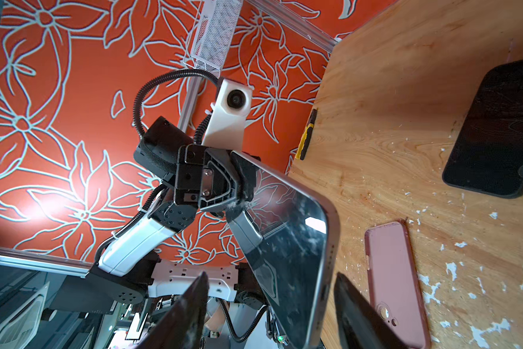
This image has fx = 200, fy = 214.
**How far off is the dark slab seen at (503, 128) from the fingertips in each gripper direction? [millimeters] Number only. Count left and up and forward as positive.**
(-270, +25, +159)

